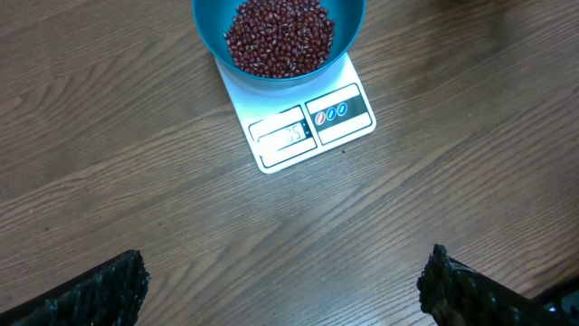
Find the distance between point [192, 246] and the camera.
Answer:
About 353 millimeters
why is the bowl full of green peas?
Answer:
it actually holds dark red beans, not green peas.
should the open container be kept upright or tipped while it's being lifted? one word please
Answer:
upright
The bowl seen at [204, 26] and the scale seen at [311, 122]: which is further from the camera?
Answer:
The scale
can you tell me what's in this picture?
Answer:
a blue bowl of dark red beans sits on a white digital scale on a brown wood-grain surface, with two black gripper fingers at the bottom edge.
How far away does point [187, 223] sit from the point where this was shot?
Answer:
About 356 millimeters
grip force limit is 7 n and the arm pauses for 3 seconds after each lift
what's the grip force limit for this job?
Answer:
the grip force limit is 7 n.
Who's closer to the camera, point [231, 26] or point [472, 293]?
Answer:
Point [472, 293]
